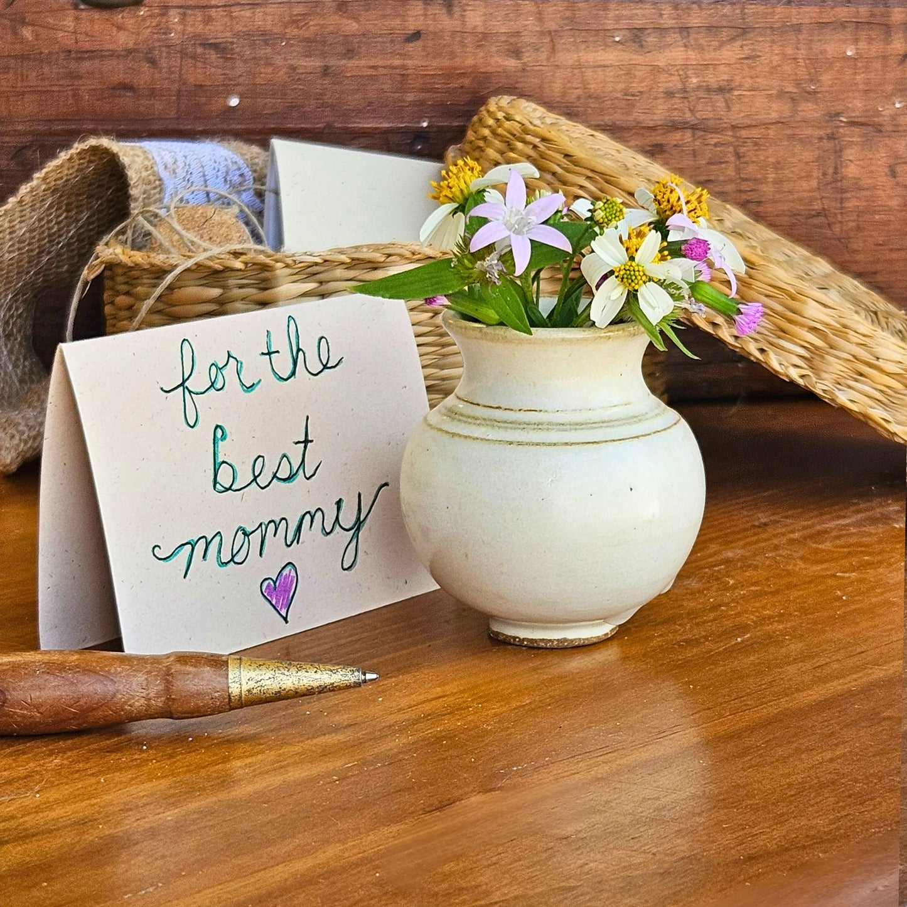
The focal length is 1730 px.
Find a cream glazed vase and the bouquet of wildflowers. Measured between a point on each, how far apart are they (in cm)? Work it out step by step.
Cream glazed vase: pixel (552, 482), depth ~ 36.6 cm
Bouquet of wildflowers: pixel (575, 245), depth ~ 37.0 cm
Difference across the image ~ 5.1 cm
Depth difference = 37.0 - 36.6 = 0.4 cm
Distance = sqrt(difference across the image**2 + depth difference**2) = sqrt(5.1**2 + 0.4**2) = 5.1 cm
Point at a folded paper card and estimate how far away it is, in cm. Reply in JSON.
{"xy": [230, 478], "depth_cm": 39.2}
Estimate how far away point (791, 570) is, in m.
0.440
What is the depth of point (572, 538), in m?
0.367
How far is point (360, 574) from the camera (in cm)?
41.1
